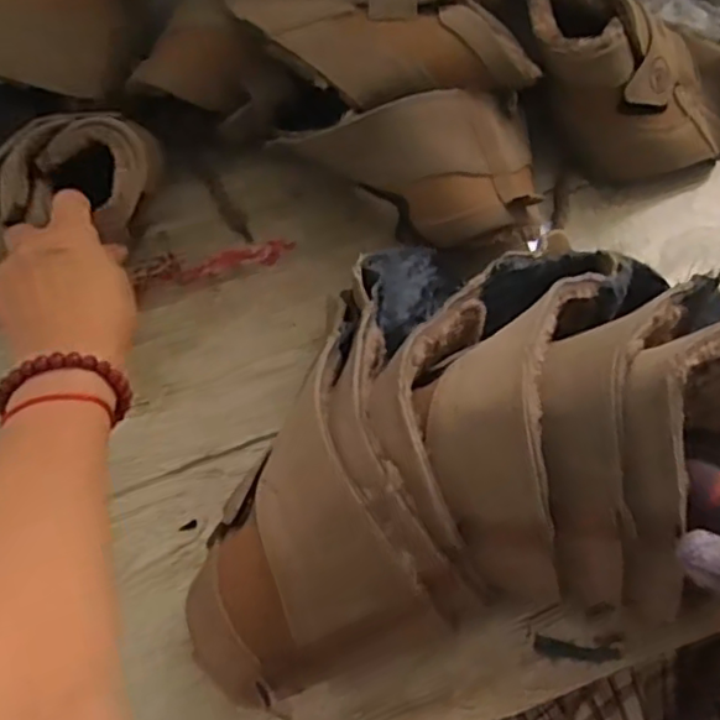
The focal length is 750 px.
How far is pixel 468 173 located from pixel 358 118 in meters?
0.086

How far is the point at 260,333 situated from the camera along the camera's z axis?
1.913 feet

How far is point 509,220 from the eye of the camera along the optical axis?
51.2 centimetres

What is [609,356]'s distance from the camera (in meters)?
0.345

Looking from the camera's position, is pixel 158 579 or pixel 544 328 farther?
pixel 158 579

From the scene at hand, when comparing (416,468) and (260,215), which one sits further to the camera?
(260,215)

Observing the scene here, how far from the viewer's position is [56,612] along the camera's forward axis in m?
0.324

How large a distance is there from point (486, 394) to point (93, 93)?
415 mm

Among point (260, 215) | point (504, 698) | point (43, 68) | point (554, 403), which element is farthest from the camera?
point (260, 215)

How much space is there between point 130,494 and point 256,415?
0.094m

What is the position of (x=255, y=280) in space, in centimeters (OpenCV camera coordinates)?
(-8.0, -6.4, 61.1)

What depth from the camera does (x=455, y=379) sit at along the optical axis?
0.375 meters

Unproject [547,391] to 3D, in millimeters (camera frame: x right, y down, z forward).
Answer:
(90, 15, 352)

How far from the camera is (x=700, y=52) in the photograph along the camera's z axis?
597 millimetres

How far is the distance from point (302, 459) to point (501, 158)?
27.2cm

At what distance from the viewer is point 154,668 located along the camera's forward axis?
0.498 m

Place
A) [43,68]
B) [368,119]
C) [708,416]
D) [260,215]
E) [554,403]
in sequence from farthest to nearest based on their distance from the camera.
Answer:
1. [260,215]
2. [43,68]
3. [368,119]
4. [708,416]
5. [554,403]

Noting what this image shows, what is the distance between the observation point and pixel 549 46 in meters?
0.528

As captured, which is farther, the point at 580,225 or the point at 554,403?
the point at 580,225

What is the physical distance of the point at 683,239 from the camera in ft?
1.861

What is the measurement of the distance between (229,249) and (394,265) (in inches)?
7.12

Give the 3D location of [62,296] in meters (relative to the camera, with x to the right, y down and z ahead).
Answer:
(-0.168, -0.038, 0.462)

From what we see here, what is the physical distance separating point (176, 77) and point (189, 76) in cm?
1.1
